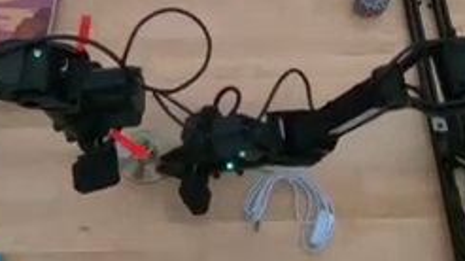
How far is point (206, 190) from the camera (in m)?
0.92
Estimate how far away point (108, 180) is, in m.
0.79
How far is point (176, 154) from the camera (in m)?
1.00
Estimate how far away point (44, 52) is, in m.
0.69
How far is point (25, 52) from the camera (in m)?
0.68
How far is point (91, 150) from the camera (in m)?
0.82
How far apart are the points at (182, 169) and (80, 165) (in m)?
0.19
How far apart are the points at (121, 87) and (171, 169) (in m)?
0.30
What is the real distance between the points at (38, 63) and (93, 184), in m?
0.20
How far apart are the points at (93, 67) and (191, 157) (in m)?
0.25
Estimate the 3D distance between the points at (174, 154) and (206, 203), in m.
0.12
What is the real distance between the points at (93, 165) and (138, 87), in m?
0.13
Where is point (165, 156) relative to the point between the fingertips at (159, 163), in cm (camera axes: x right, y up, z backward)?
0.9, 1.3, 0.0
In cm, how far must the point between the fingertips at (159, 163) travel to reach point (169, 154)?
2.3
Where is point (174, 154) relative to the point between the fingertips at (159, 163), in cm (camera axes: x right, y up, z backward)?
2.5, 1.7, 0.5
